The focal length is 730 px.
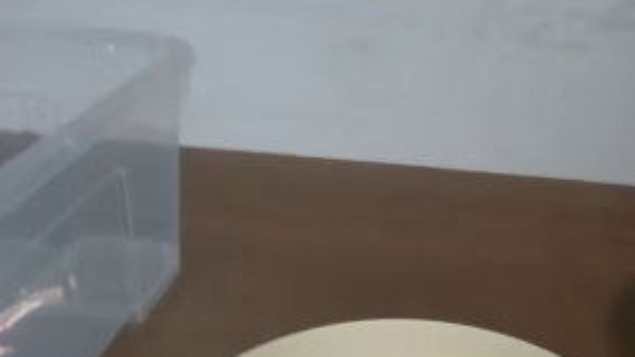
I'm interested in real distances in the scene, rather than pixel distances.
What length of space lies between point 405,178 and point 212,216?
6.29 inches

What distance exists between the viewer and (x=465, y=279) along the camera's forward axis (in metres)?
0.457

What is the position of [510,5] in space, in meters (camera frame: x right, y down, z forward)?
(0.148, -0.132, 0.554)

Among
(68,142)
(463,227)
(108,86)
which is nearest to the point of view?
(68,142)

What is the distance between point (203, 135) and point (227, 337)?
28.3 cm

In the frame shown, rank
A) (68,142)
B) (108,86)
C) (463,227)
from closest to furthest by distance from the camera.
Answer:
(68,142) < (108,86) < (463,227)

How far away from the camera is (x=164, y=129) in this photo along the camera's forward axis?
41.5 cm

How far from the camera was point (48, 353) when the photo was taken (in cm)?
32.8

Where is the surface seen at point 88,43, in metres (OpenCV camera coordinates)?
(-0.128, -0.076, 0.452)

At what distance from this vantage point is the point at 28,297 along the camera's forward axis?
0.299 metres

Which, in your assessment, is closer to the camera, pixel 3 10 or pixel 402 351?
pixel 402 351

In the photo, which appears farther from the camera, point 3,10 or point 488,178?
point 3,10

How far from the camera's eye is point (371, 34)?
587mm

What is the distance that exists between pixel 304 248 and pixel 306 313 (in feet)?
0.251

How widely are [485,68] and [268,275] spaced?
0.249 m

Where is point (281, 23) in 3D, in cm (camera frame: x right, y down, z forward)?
(-2.5, -12.1, 60.0)

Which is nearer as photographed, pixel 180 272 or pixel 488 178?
pixel 180 272

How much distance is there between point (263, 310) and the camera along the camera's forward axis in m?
0.429

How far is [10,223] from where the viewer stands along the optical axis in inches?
10.64

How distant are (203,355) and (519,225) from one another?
25.3 cm

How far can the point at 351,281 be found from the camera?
1.496 feet

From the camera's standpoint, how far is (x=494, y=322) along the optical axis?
412mm

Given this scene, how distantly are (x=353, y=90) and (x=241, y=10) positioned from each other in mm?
107
